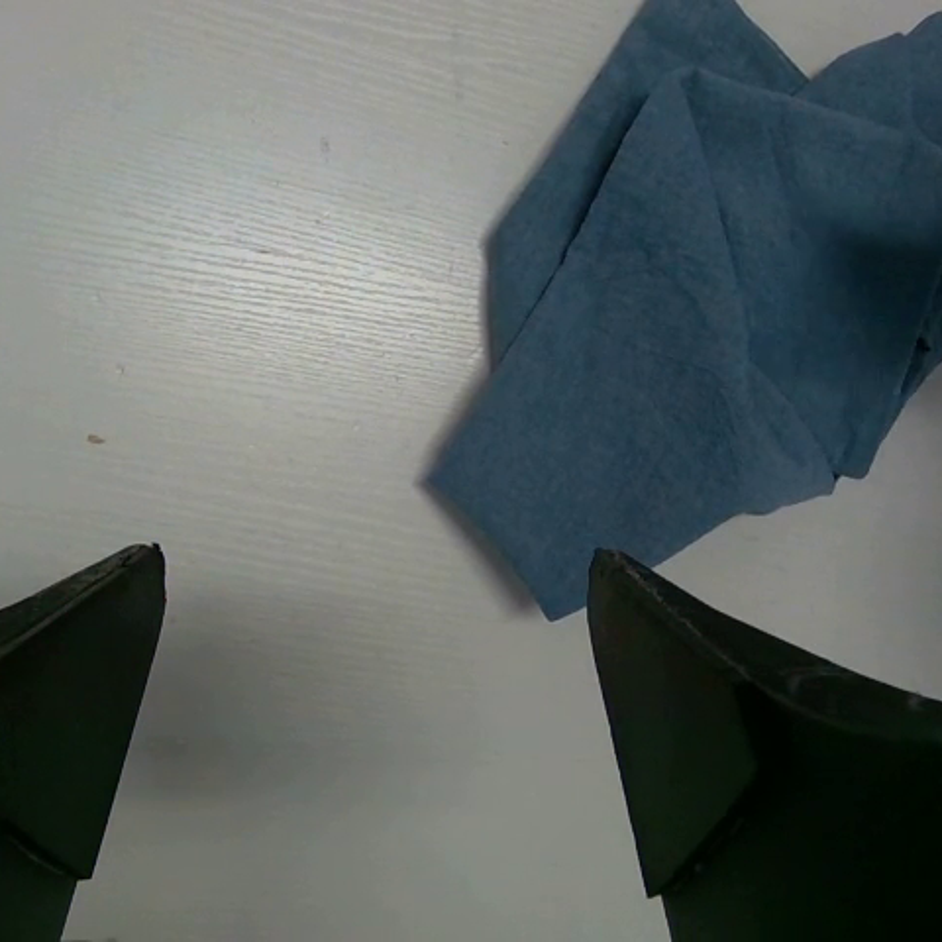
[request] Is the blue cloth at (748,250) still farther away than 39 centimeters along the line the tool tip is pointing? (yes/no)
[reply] No
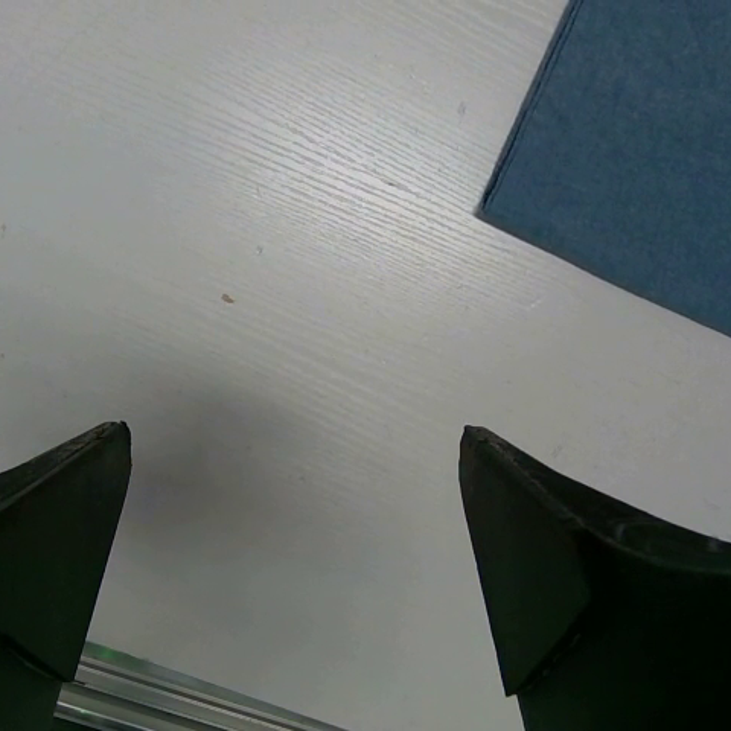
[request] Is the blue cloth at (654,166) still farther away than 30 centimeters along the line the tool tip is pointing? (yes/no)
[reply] No
